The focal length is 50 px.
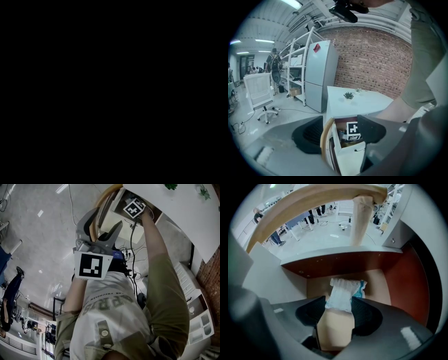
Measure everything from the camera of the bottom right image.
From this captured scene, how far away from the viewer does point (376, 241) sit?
0.853 metres

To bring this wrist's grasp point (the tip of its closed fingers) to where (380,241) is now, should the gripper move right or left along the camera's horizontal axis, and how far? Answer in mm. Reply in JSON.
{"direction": "right", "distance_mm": 902}

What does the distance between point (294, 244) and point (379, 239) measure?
6.312 feet

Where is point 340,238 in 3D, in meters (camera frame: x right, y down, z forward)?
(0.020, -0.610, 0.859)

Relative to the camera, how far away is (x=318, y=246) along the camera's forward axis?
79.7cm

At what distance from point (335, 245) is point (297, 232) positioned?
146.7 centimetres

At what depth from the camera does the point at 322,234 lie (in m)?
0.926

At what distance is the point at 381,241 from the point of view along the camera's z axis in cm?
84.7

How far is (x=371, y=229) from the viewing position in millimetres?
1035

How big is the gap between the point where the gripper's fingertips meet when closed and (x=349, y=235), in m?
1.125

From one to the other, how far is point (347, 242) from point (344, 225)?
66.5cm

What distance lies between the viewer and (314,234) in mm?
959

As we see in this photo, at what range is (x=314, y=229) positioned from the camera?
1.043m

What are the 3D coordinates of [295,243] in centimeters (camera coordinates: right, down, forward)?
(-97.9, -62.9, 89.1)

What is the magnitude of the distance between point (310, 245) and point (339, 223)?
3.025 ft

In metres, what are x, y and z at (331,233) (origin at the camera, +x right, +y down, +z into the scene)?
(-0.168, -0.775, 0.924)

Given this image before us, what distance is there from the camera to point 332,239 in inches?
33.60

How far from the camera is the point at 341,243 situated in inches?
31.64

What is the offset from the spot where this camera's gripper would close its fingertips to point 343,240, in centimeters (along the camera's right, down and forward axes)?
(8.7, -60.4, 73.0)

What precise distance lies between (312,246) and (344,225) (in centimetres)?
97.1

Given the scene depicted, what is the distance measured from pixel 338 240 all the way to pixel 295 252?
837 mm
